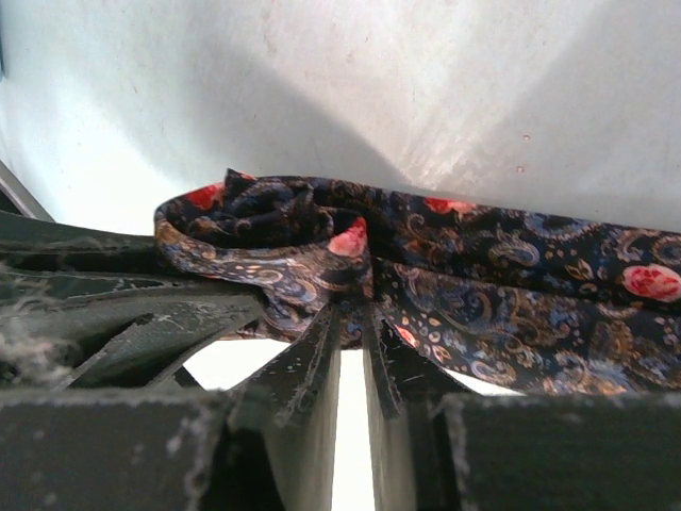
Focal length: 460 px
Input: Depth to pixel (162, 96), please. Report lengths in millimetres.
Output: Looks like 188 millimetres.
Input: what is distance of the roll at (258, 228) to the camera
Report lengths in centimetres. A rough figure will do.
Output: Approximately 14 centimetres.
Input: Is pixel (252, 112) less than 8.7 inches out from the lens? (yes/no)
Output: yes
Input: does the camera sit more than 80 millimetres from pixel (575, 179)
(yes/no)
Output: yes
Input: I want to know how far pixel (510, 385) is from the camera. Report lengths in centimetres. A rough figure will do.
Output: Roughly 13 centimetres.
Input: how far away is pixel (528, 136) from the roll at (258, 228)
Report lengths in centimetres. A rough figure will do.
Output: Looks like 8 centimetres.
